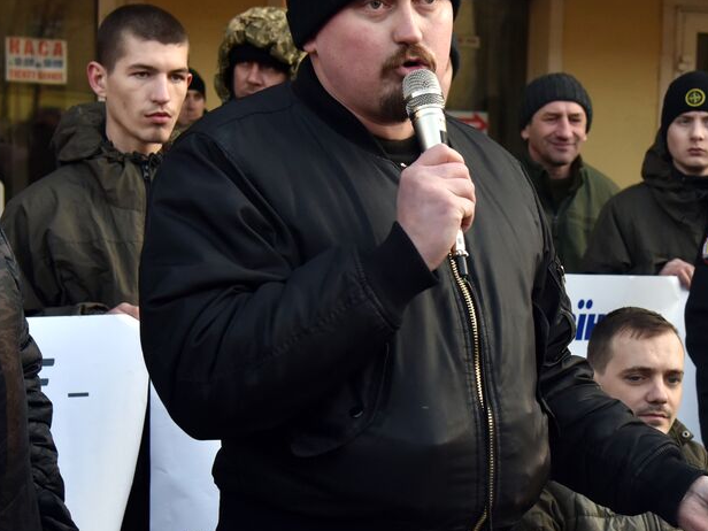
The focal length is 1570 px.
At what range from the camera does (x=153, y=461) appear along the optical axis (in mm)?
4017

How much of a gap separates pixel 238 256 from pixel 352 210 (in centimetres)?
19

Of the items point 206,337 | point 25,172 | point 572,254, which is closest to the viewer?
point 206,337

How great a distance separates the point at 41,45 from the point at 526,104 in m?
3.54

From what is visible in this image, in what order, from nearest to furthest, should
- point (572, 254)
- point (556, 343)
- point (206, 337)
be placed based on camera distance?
point (206, 337) < point (556, 343) < point (572, 254)

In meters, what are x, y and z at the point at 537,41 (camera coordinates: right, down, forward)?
(1.13, -1.37, 9.71)

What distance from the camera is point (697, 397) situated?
4759 millimetres

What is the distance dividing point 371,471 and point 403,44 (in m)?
0.64

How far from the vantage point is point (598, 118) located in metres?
9.78

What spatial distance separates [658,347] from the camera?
365cm

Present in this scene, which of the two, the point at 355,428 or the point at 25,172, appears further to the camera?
the point at 25,172

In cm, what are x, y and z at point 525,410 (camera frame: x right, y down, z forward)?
(26, 22, 237)

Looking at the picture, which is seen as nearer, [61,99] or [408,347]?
[408,347]

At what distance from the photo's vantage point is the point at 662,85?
9.95 m

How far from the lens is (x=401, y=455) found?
7.27ft

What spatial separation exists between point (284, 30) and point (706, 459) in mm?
1681

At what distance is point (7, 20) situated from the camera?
27.9 feet

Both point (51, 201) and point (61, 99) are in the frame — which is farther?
point (61, 99)

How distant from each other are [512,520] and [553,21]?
24.8 ft

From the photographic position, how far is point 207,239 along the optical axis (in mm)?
2279

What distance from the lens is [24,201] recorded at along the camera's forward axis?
4.05m

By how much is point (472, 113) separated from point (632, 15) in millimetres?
1214

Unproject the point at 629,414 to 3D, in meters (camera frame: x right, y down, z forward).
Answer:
(0.46, 0.25, 2.62)
